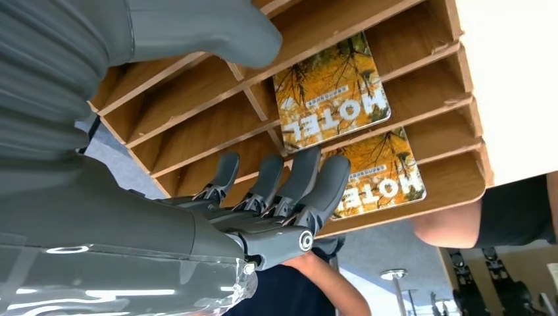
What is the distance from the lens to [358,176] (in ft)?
0.551

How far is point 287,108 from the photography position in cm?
16.1

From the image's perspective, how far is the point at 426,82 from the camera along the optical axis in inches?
6.01

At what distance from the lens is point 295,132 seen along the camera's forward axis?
15.6cm

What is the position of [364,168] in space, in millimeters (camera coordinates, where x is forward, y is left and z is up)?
(167, -48, -7)

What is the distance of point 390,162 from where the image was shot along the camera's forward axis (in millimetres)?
162

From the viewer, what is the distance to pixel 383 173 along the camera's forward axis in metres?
0.162

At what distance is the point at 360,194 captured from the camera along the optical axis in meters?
0.166

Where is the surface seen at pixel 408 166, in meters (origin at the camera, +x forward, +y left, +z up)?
(0.157, -0.069, -0.005)

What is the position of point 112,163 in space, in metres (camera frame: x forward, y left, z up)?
(1.739, 0.987, -0.040)

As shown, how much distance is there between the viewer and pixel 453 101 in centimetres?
13.9

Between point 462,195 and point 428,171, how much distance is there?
0.023 m

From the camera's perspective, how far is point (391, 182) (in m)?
0.159
